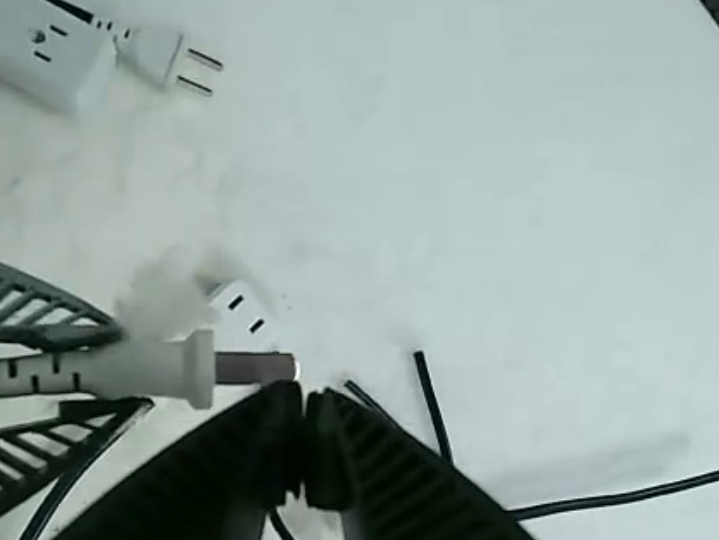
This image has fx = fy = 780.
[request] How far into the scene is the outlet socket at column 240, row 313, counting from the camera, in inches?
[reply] 12.5 in
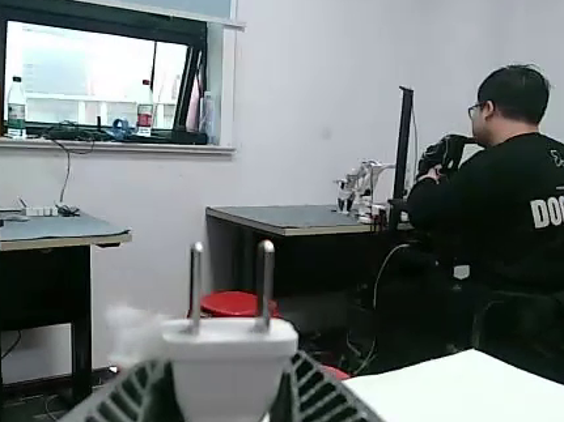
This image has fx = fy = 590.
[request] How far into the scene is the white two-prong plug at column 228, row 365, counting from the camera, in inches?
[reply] 4.1 in
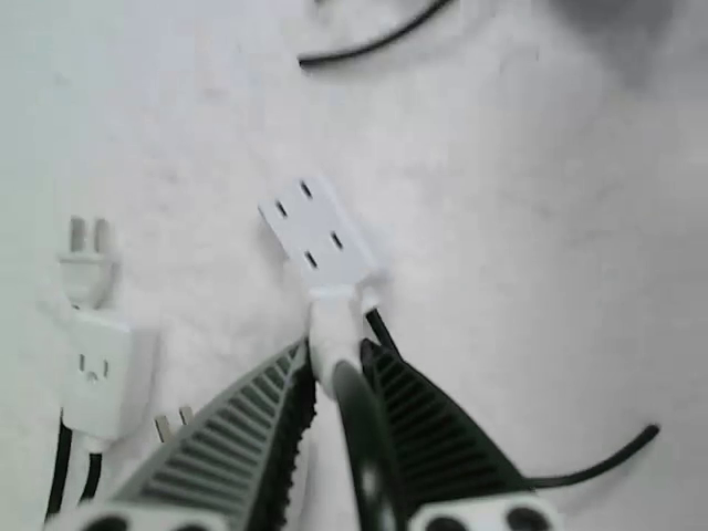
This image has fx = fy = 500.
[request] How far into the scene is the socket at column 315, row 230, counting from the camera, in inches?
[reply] 7.4 in
